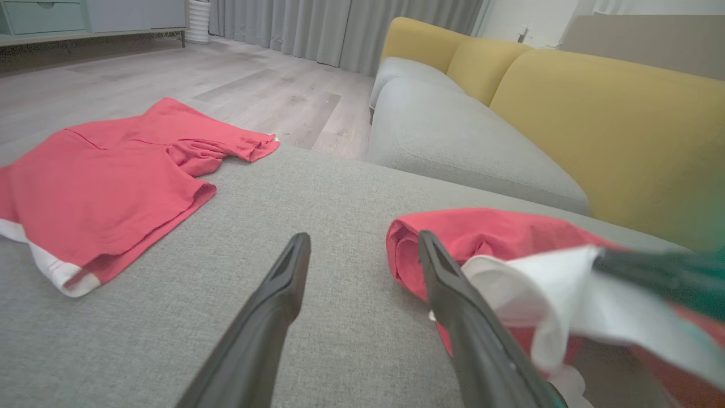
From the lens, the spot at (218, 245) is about 23 cm away.
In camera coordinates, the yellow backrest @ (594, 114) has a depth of 82 cm.
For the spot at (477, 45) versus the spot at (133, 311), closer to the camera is the spot at (133, 311).
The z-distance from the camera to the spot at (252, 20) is 326 cm.
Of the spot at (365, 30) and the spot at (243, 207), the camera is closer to the spot at (243, 207).
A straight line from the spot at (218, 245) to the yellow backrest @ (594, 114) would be 107 cm long.
